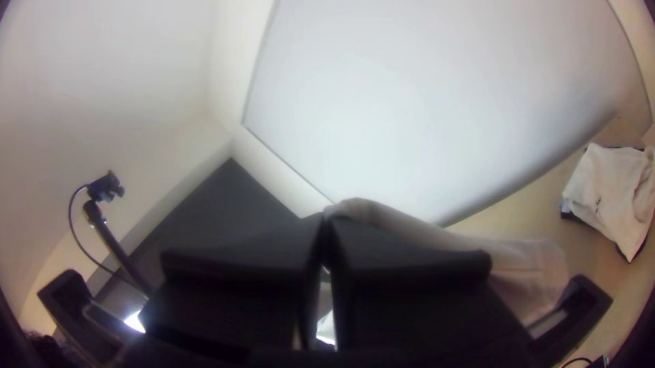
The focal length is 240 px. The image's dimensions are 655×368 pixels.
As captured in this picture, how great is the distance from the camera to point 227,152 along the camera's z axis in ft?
6.349

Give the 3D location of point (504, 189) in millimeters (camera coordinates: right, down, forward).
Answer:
(795, 148, 831)

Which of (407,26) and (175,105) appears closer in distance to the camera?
(407,26)

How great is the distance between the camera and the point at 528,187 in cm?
57.3

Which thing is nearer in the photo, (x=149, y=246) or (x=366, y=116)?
(x=366, y=116)

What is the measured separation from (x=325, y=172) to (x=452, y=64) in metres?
0.981

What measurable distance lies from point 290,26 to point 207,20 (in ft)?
1.996

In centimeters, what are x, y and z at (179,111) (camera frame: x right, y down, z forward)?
(-110.0, -33.3, 145.9)

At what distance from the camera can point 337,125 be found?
116.0cm

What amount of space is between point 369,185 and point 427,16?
93.1 cm

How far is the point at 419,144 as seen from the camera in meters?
0.967

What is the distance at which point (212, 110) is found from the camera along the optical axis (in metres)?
1.740

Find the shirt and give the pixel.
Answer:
(525, 263)

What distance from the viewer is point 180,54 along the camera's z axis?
110.1 centimetres

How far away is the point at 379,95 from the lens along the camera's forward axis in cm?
93.2

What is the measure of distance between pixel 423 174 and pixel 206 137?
1.592m

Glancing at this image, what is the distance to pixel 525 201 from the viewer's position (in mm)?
553

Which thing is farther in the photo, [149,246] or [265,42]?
[149,246]
